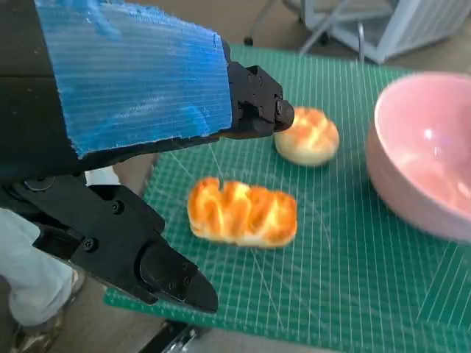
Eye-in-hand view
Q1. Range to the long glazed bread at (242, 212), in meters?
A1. 0.271 m

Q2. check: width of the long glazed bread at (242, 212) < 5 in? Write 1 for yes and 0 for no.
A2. 1

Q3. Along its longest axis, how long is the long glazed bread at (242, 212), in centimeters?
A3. 10.6 cm

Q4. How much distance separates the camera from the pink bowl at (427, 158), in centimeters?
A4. 34.2 cm

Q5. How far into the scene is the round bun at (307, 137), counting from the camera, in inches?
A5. 12.9 in

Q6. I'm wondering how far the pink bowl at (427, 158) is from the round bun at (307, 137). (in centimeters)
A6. 15.1 cm

